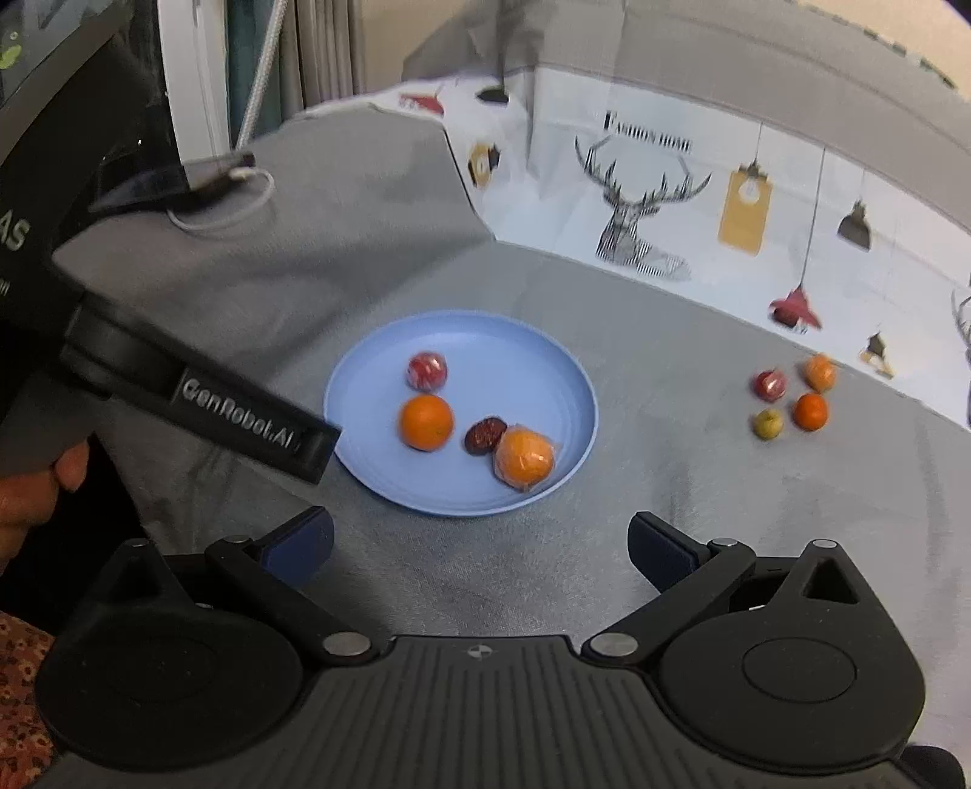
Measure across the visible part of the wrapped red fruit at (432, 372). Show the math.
Actual size ≈ 3.1 cm
Edge pixels: (407, 369), (447, 375)
Size in pixels = √((447 − 407)² + (375 − 369)²) = 40 px
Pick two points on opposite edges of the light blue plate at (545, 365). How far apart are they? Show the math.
Actual size ≈ 19.8 cm
Edge pixels: (324, 414), (598, 414)
Size in pixels = 598 − 324 = 274 px
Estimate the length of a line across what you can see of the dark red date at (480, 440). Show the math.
Actual size ≈ 3.1 cm
Edge pixels: (472, 455), (494, 416)
Size in pixels = √((494 − 472)² + (455 − 416)²) = 45 px
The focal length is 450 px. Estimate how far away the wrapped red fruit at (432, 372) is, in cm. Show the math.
Depth = focal length × actual size / size in pixels = 450 × 3.1 / 40 = 34.9 cm
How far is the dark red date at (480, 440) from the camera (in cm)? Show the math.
Depth = focal length × actual size / size in pixels = 450 × 3.1 / 45 = 31.0 cm
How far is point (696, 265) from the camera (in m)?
0.520
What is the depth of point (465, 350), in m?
0.389
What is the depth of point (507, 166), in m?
0.563
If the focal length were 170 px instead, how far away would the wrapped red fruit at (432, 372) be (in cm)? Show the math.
Depth = focal length × actual size / size in pixels = 170 × 3.1 / 40 = 13.2 cm
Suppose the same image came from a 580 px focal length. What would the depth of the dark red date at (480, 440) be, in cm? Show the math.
Depth = focal length × actual size / size in pixels = 580 × 3.1 / 45 = 40.0 cm
